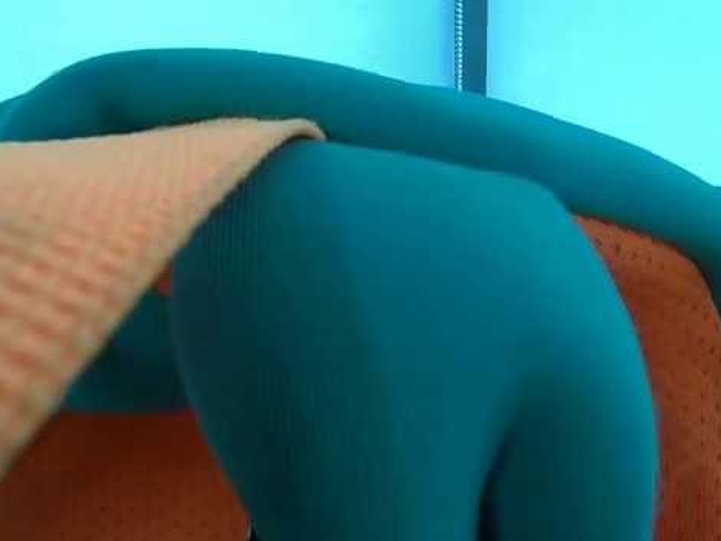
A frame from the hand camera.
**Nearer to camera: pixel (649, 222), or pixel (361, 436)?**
pixel (361, 436)

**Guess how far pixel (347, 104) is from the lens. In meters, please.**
0.081

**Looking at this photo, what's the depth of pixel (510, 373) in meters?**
0.063

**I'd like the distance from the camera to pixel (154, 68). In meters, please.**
0.082

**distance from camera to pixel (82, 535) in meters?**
0.100

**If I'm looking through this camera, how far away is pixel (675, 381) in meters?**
0.093

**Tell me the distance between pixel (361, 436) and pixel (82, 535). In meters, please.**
0.068

